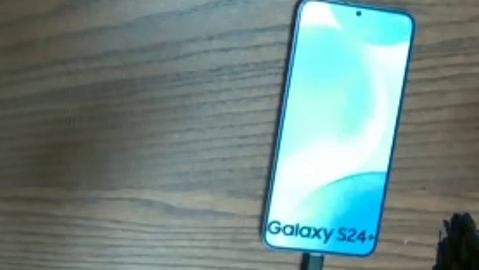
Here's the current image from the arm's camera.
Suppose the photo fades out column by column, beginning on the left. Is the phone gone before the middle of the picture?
No.
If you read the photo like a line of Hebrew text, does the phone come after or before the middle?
Before.
